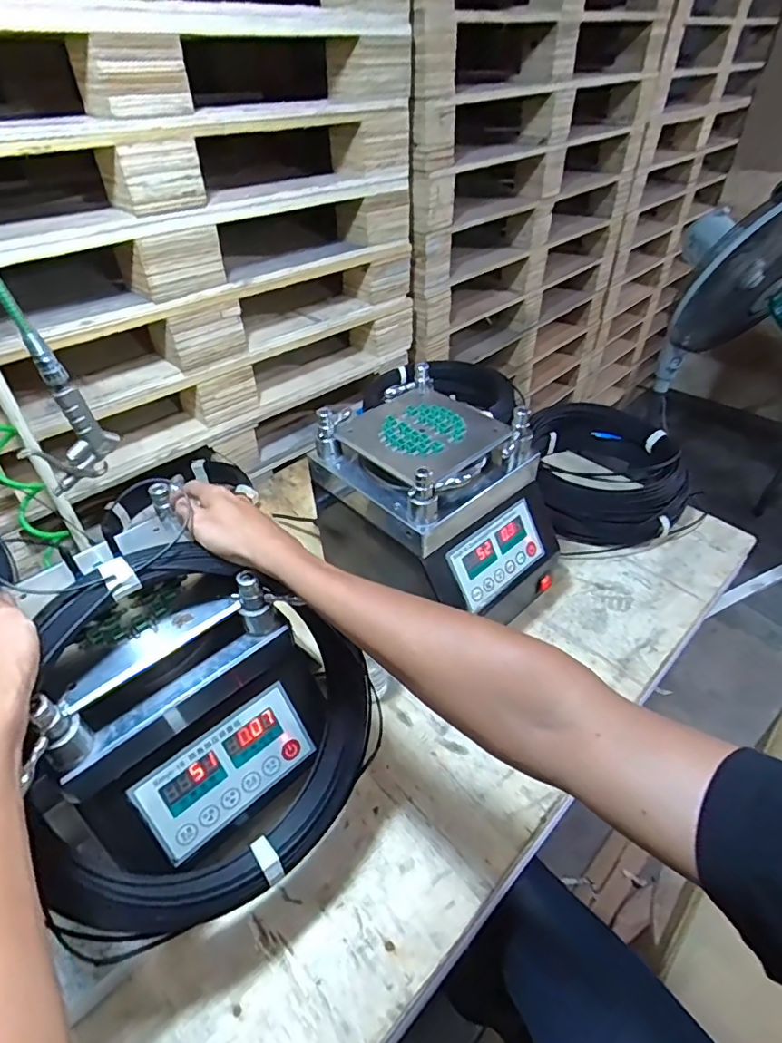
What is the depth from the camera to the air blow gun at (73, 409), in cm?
60.5
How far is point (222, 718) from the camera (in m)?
0.43
